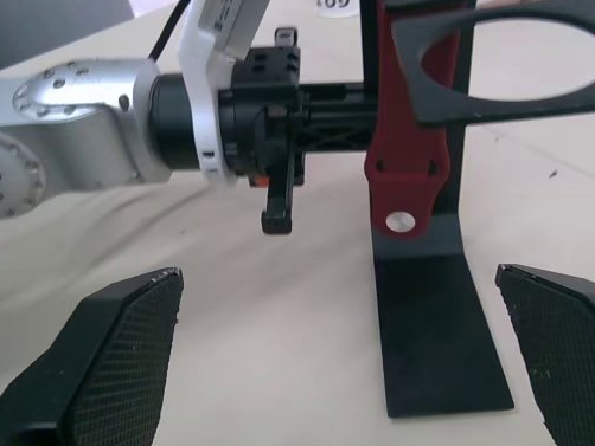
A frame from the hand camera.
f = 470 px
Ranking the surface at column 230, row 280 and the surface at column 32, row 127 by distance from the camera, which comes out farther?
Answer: The surface at column 230, row 280.
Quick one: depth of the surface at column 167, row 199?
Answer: 33.9 cm.
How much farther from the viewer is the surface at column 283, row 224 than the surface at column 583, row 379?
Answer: 12.1 cm.
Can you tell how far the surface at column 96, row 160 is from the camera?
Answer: 21.2 cm.
